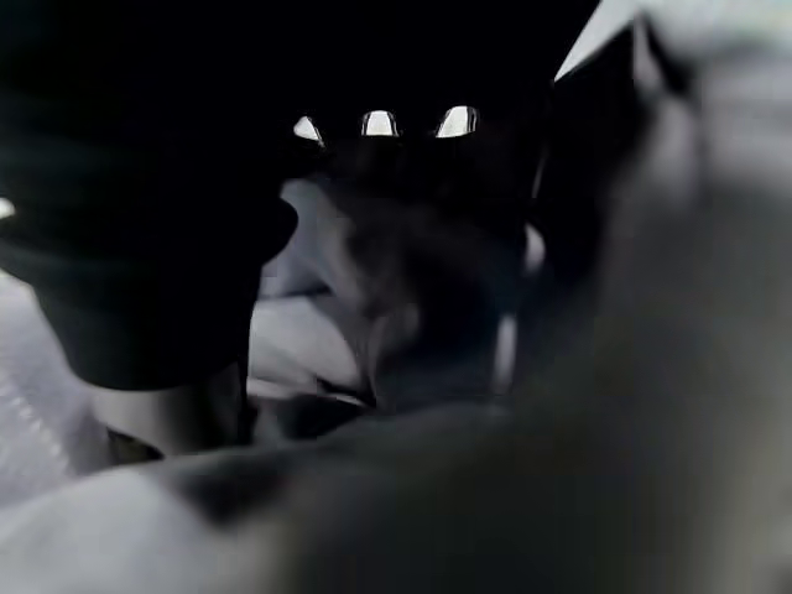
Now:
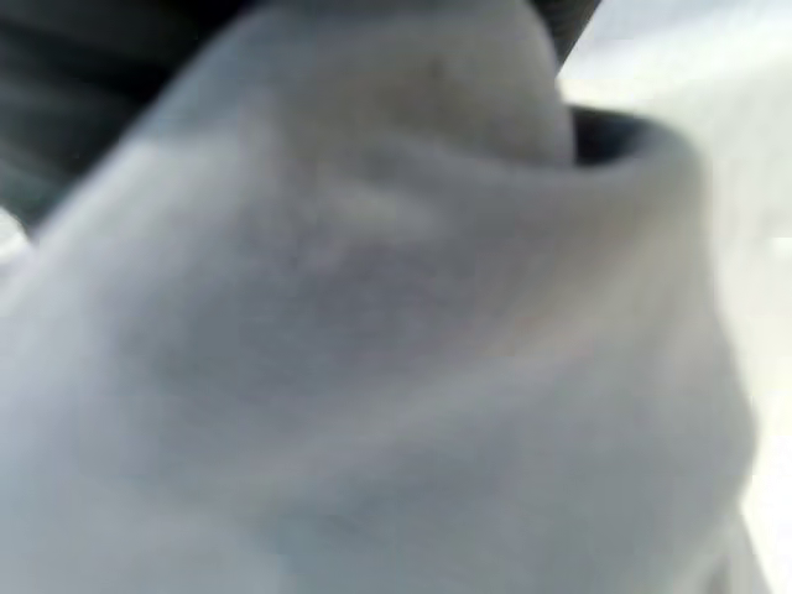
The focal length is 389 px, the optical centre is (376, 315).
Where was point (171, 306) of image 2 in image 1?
out of view
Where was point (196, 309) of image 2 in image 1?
out of view
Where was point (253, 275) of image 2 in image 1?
out of view
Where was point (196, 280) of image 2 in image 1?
out of view
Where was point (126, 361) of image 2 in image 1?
out of view
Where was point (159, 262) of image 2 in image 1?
out of view
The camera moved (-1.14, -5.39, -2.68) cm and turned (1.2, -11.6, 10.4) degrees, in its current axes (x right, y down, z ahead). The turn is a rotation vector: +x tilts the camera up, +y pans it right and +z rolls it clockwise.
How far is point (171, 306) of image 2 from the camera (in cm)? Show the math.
Match in image 1: out of view, so can't triangulate
Depth by eye ~ 8.2 cm
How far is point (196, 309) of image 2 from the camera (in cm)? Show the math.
Match in image 1: out of view, so can't triangulate
Depth by eye ~ 8.2 cm
